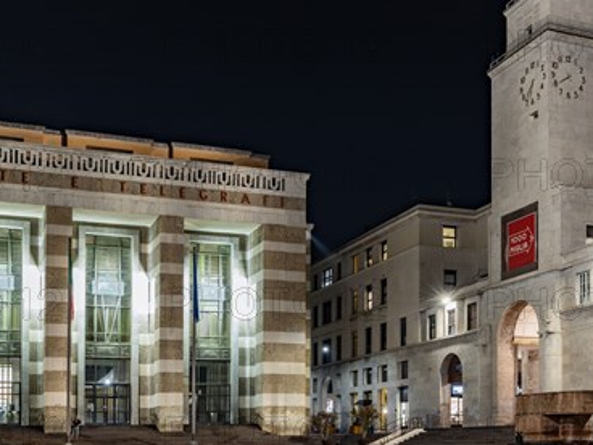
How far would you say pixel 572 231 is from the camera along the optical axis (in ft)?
188

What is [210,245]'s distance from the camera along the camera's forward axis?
67248mm

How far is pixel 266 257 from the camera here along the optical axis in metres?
64.6

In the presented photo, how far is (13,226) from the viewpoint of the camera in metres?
62.5

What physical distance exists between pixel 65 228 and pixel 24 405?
11.3 meters

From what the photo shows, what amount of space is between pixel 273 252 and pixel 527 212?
1670 cm

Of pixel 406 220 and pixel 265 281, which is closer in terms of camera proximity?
pixel 265 281

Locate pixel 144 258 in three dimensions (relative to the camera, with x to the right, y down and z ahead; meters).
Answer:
(-10.08, 2.40, 65.11)

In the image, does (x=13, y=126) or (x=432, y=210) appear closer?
(x=13, y=126)

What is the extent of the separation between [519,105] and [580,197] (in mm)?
7870

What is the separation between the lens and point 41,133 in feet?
211

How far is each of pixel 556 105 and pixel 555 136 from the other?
6.41ft

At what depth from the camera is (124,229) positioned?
6507cm

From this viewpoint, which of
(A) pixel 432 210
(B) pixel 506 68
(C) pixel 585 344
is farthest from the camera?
(A) pixel 432 210

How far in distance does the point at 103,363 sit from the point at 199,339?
6384 millimetres

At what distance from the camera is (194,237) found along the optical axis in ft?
218

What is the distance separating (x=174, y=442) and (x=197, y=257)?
1431 cm

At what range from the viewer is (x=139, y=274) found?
64745 mm

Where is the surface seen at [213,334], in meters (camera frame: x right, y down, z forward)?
(-5.59, 7.55, 66.20)

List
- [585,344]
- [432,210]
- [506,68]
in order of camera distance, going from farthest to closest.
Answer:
1. [432,210]
2. [506,68]
3. [585,344]

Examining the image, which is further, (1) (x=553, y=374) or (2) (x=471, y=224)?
(2) (x=471, y=224)

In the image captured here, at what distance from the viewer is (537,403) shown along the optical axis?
4329 cm

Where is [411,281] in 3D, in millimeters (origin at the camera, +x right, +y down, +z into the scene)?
(9182, 4686, 77738)
